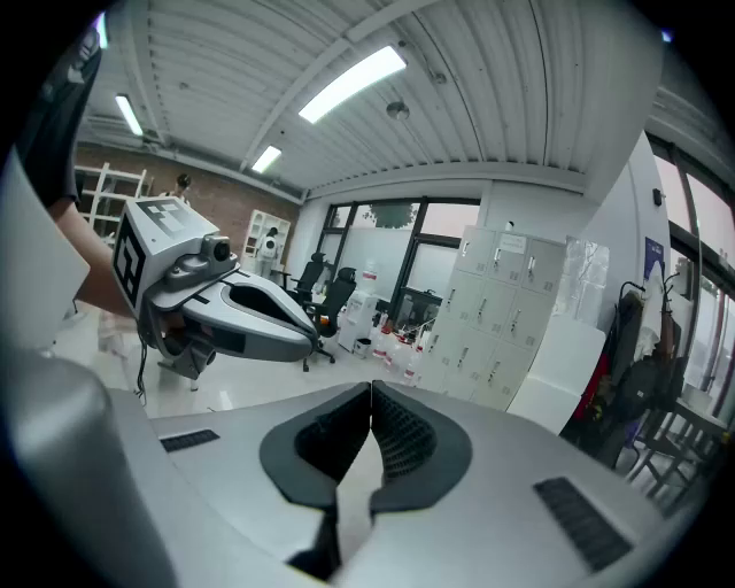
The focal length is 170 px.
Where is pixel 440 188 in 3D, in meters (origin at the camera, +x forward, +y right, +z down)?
(2.258, 1.051, -1.511)

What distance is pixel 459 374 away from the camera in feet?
4.651

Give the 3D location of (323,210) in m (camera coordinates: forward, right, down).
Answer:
(4.402, -1.237, -2.181)

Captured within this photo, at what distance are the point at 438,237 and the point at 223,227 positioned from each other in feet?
16.595

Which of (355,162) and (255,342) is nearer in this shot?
(255,342)

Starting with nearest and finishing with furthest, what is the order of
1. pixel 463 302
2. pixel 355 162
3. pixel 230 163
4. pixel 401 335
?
pixel 463 302 → pixel 401 335 → pixel 355 162 → pixel 230 163

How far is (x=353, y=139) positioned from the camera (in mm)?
2027

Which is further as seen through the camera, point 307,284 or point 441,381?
point 307,284

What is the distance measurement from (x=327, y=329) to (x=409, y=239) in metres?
1.919

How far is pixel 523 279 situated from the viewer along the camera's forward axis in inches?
45.13

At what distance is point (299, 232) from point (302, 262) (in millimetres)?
1068

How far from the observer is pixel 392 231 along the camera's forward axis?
10.085 ft

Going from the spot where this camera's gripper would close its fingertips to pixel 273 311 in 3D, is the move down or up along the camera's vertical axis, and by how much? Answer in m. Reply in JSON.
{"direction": "up", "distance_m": 0.033}

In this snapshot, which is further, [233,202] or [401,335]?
[233,202]

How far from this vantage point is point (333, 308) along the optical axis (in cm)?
206.3

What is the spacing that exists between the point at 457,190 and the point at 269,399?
10.695 feet

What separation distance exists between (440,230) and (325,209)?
128.59 inches

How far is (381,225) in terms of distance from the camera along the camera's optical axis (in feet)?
10.774

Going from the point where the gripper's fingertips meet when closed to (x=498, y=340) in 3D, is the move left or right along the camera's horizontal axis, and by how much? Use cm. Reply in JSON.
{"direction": "right", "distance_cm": 108.9}

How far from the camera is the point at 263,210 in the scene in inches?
166.09

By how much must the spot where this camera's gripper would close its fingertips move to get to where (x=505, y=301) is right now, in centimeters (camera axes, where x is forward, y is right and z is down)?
(112.0, 113.6, 3.1)

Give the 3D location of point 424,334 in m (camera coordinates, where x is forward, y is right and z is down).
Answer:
(2.241, 0.739, 0.582)

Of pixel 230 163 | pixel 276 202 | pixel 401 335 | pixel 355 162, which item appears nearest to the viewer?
pixel 401 335

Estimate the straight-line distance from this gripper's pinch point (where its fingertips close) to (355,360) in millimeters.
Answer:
2387

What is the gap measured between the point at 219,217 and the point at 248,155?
6.366 feet

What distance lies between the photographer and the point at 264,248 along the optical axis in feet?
11.972

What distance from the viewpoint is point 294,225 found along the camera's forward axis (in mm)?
4942
